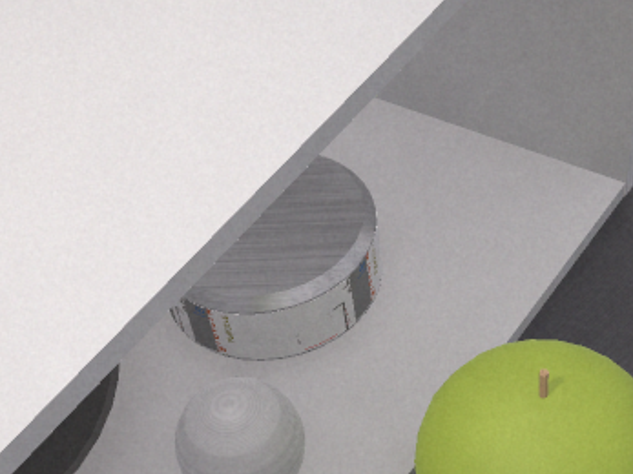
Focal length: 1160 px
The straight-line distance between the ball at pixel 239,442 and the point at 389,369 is 8.1 centimeters.
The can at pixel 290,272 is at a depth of 40.9 centimeters.
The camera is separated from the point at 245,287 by 40.7 centimeters.
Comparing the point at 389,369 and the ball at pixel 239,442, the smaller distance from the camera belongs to the ball at pixel 239,442.
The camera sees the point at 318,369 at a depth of 42.2 centimeters.
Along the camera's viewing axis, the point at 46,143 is 26.9 centimeters out.
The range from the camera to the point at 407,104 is 51.7 centimeters.
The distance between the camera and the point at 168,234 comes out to 24.3 centimeters.
